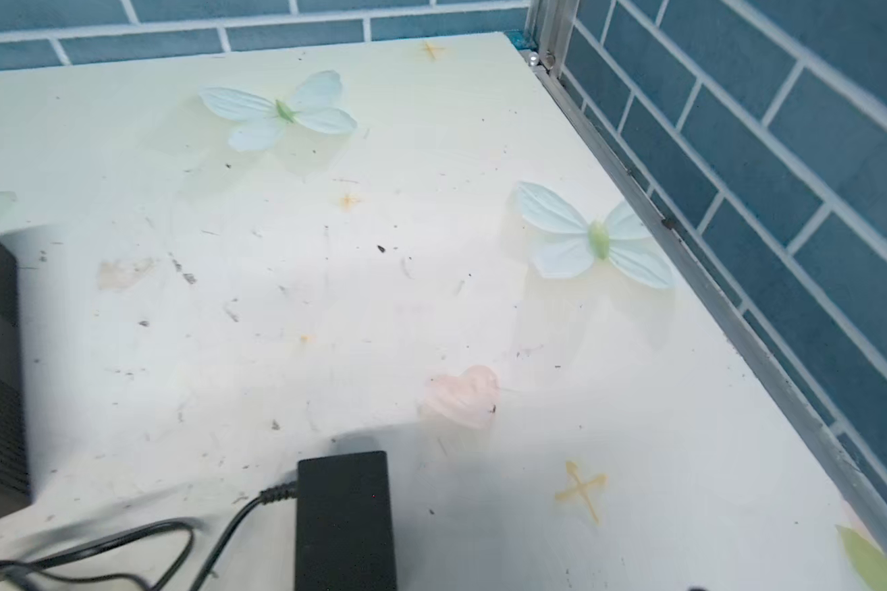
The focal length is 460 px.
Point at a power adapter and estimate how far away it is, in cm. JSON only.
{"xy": [343, 488], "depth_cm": 16.5}
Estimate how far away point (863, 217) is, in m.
0.242
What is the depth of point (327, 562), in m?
0.153
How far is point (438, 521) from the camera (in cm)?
19.0
